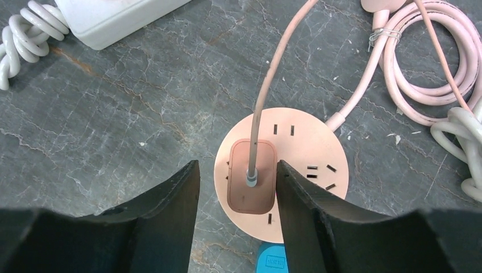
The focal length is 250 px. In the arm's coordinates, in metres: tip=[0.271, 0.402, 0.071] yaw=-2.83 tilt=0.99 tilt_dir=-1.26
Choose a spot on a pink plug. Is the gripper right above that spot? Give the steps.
Pink plug: at (252, 184)
Spot straight below the gripper: (237, 164)
Error right in the image ≈ 0.008 m
Error up in the image ≈ -0.011 m
Image right, in the arm's axes = (cos(yaw), sin(yaw)) = (cos(-2.83), sin(-2.83)) = (-0.952, -0.307)
Image up, in the arm's axes = (-sin(yaw), cos(yaw)) = (0.307, -0.952)
Move = error right × image right + error up × image up = 0.008 × (-0.952, -0.307) + (-0.011) × (0.307, -0.952) = (-0.011, 0.008) m
Goal = tip + move = (0.271, 0.402) + (-0.011, 0.008) = (0.260, 0.410) m
Distance to move = √((-0.011)² + 0.008²) = 0.014 m
Lined up (within 0.02 m)? 0.014 < 0.02, so yes
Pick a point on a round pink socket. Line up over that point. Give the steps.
Round pink socket: at (313, 143)
Spot straight below the gripper: (237, 164)
Error right in the image ≈ 0.057 m
Error up in the image ≈ 0.016 m
Image right, in the arm's axes = (cos(yaw), sin(yaw)) = (cos(-2.83), sin(-2.83)) = (-0.952, -0.307)
Image up, in the arm's axes = (-sin(yaw), cos(yaw)) = (0.307, -0.952)
Move = error right × image right + error up × image up = 0.057 × (-0.952, -0.307) + 0.016 × (0.307, -0.952) = (-0.049, -0.033) m
Goal = tip + move = (0.271, 0.402) + (-0.049, -0.033) = (0.222, 0.369) m
Distance to move = √((-0.049)² + (-0.033)²) = 0.059 m
Lined up before moving (within 0.02 m)? 0.059 ≥ 0.02, so no
